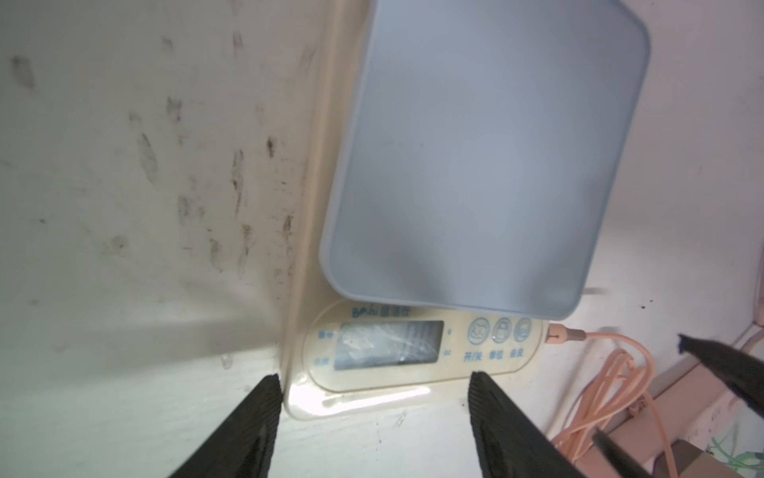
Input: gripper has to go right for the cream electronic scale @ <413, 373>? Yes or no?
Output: yes
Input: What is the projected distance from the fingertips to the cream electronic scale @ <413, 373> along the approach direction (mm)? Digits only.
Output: 14
